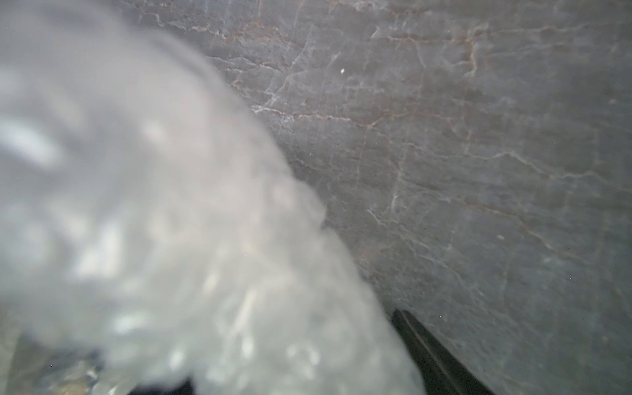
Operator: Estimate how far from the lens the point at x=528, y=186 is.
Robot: That's 0.090 m.
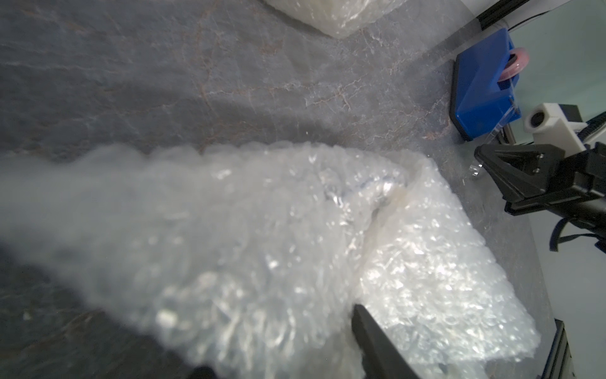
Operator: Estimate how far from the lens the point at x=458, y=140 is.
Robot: That's 0.320 m.
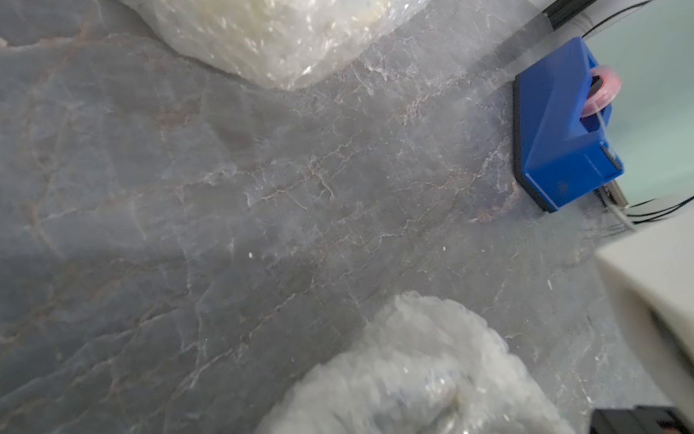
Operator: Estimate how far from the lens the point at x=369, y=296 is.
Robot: That's 0.180 m.
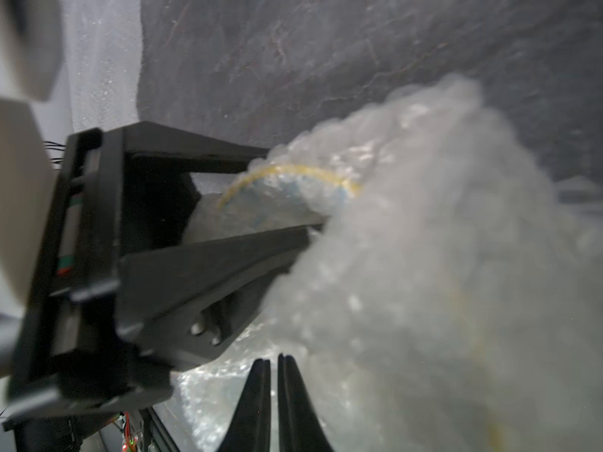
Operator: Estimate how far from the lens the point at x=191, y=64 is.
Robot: That's 0.196 m.
